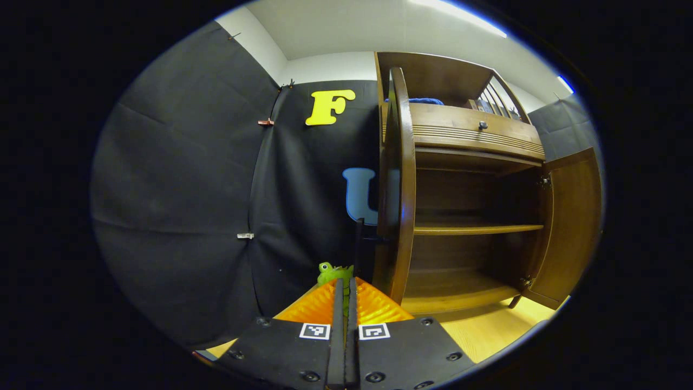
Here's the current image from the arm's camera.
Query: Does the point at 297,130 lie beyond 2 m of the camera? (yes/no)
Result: No.
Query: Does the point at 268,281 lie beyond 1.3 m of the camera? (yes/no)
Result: No.
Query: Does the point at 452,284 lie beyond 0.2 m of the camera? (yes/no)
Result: Yes.
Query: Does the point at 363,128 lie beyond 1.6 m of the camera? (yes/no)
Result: No.
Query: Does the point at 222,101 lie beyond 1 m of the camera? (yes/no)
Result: No.
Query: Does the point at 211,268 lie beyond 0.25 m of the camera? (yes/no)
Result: Yes.
